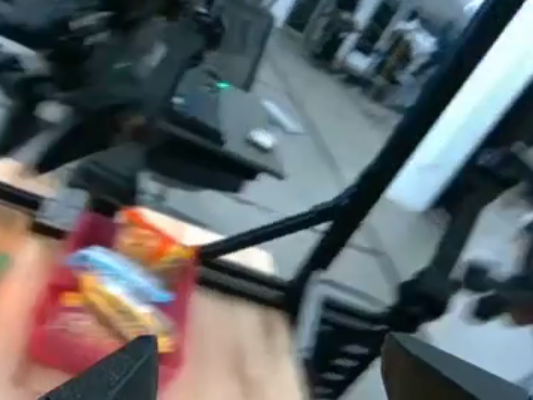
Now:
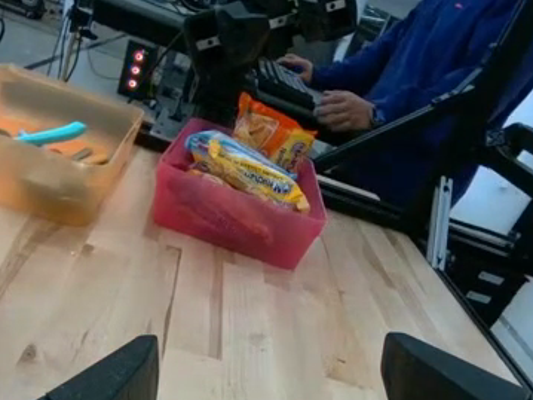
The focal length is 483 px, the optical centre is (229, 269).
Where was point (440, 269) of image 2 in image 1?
[302, 360]
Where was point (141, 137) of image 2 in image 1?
[32, 225]
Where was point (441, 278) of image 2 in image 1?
[300, 373]
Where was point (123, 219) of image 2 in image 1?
out of view
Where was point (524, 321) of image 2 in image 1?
hidden
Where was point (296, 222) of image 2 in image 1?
hidden
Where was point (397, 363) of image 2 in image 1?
on the gripper
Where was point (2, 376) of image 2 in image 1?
out of view
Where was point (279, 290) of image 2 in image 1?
out of view
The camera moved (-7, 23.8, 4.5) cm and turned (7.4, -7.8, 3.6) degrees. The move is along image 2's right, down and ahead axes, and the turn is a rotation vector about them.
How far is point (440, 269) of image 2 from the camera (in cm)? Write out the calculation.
Same point in image 1: (302, 360)
Lens distortion: small
With the camera's turn undone = (302, 360) rotated by (-7.4, 7.8, -3.6) degrees = (383, 423)
Parallax in y = 423 - 269 = 154 px
Pixels from centre = 423 - 269 = 154 px
Depth = (focal length * move down - pixels from centre * move ahead) / parallax = (483 * 23.8 - 154 * 4.5) / 154 = (11495.4 - 693) / 154 = 10802.4 / 154 = 70.1 cm
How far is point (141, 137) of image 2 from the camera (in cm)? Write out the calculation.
Same point in image 1: (32, 225)
Lens distortion: small
With the camera's turn undone = (32, 225) rotated by (-7.4, 7.8, -3.6) degrees = (105, 298)
Parallax in y = 298 - 137 = 161 px
Pixels from centre = 298 - 269 = 29 px
Depth = (focal length * move down - pixels from centre * move ahead) / parallax = (483 * 23.8 - 29 * 4.5) / 161 = (11495.4 - 130.5) / 161 = 11364.9 / 161 = 70.6 cm
